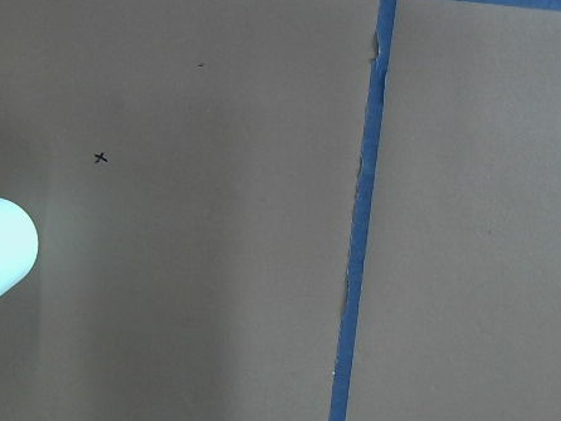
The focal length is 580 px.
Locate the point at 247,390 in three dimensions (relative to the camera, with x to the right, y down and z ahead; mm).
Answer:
(-21, 112, 368)

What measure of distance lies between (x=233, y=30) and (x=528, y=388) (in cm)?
28.7

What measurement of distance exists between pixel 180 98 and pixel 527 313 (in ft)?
0.82

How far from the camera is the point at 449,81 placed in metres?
0.35

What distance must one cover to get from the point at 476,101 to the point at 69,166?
0.25 meters

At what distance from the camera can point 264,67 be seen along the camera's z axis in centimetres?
35.4

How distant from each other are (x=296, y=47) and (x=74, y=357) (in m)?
0.24

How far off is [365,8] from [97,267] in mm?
230

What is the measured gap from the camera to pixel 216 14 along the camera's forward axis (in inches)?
13.89

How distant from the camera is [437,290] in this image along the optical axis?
0.36 m

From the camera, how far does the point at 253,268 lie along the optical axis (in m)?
0.36

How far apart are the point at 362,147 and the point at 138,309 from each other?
172mm

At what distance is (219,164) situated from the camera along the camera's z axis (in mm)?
359

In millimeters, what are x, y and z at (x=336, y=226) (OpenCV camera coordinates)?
(35, 10, 360)

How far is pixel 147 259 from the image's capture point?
0.36 m

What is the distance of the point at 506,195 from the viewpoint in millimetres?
357

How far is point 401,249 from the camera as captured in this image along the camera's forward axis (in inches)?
14.19

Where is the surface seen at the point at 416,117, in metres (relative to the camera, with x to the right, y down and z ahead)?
(0.083, -0.057, 0.355)
